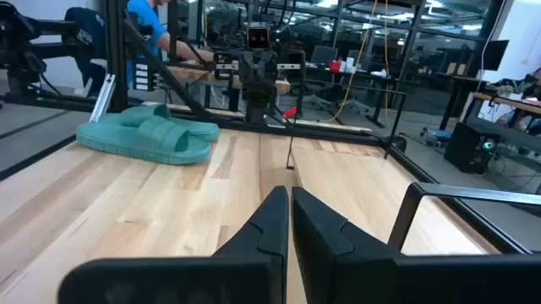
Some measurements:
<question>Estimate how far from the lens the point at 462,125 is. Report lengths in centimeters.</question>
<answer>320.8cm.</answer>
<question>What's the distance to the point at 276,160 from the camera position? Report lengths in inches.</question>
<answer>23.3in.</answer>
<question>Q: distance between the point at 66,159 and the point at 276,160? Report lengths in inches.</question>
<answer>15.2in.</answer>
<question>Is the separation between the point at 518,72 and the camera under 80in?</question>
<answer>Nope.</answer>
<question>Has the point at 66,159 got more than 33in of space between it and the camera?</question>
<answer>Nope.</answer>
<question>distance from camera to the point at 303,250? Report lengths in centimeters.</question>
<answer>8.2cm.</answer>
